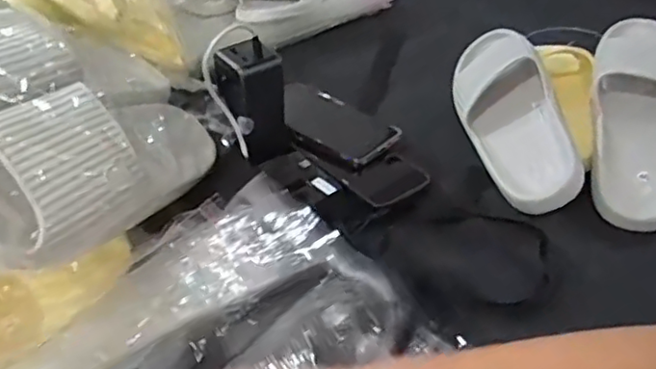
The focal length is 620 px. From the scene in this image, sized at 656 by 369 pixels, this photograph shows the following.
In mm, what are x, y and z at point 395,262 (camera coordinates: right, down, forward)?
(62, 71, 564)

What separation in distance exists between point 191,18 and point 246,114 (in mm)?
348

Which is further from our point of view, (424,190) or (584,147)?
(584,147)

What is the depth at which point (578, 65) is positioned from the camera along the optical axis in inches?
30.40

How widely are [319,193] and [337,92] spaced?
240mm

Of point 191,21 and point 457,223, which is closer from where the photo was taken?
point 457,223

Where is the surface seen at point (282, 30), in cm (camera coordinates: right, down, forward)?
(-6.4, -21.8, 87.3)

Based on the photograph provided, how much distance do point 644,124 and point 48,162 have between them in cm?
56.6

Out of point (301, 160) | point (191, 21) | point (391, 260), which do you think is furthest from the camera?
point (191, 21)

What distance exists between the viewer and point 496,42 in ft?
2.456

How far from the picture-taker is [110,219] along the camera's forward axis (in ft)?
1.469

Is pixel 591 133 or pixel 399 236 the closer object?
pixel 399 236

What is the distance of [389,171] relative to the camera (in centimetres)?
62.7

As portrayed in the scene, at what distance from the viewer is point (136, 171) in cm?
46.4

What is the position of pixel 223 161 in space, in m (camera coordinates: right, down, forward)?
(-0.104, -0.023, 0.624)

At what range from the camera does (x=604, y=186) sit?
24.50 inches

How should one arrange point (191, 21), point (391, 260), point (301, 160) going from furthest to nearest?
1. point (191, 21)
2. point (301, 160)
3. point (391, 260)

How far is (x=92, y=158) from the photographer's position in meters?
0.445

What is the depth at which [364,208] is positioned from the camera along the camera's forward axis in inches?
23.00

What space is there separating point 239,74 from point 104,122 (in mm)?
154

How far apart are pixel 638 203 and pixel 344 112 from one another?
12.93 inches

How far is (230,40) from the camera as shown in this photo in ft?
1.880

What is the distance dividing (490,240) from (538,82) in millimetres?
200
